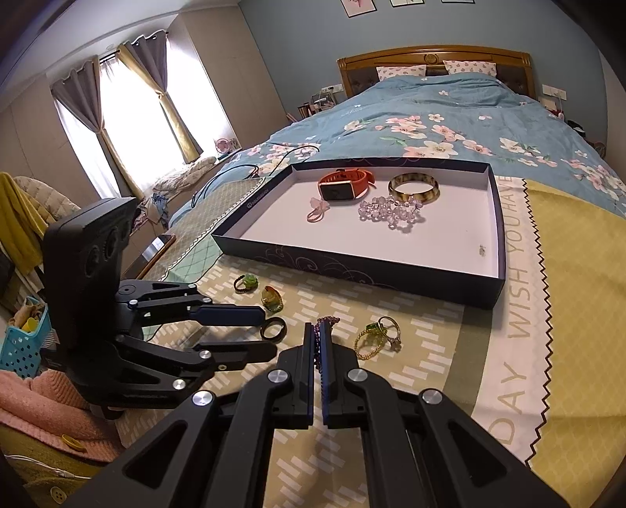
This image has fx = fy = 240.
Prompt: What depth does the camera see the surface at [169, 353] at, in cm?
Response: 11.5 centimeters.

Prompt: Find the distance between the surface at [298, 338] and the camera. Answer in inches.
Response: 6.8 inches.

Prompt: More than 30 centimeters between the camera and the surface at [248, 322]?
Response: No.

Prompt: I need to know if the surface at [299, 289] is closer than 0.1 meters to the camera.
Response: No.

